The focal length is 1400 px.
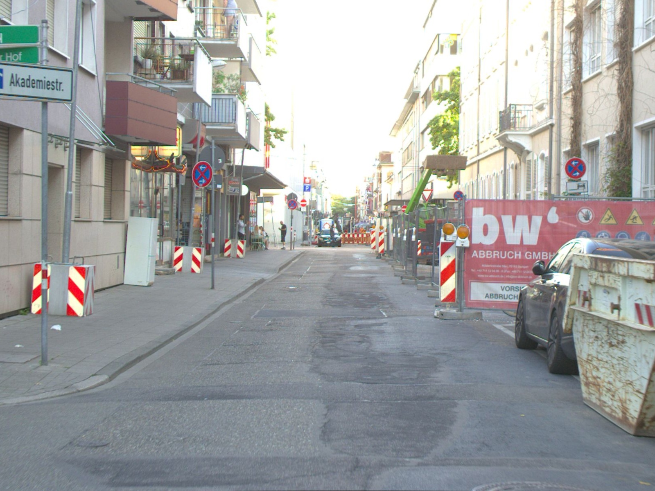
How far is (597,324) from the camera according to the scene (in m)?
11.8

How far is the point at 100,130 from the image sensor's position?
1023 inches

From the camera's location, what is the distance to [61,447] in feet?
30.4

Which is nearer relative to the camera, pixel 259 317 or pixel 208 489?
pixel 208 489

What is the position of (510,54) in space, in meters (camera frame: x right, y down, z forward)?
(8.07, -8.35, 61.61)

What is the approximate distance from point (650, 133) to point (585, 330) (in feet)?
70.8

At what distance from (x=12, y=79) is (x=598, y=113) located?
2845 centimetres

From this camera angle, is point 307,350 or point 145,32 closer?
point 307,350

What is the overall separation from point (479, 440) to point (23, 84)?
6480mm

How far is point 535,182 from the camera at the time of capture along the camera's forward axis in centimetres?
5216

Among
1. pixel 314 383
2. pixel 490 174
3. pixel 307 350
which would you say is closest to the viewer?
pixel 314 383

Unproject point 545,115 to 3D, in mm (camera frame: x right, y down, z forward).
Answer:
(7717, -4582, 49522)

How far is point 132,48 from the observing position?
102 ft

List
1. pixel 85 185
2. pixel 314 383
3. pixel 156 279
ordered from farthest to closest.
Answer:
1. pixel 156 279
2. pixel 85 185
3. pixel 314 383

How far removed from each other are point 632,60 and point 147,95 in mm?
12259

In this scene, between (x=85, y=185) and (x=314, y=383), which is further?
(x=85, y=185)

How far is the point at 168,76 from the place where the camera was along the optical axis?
107ft

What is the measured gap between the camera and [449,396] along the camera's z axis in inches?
482

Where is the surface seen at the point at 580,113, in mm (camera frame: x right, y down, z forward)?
(7821, -4037, 43221)

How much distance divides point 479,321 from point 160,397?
34.7 ft

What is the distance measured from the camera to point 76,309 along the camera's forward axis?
2131cm

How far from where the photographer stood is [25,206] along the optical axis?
2094cm

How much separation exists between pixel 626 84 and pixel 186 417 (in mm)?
27028
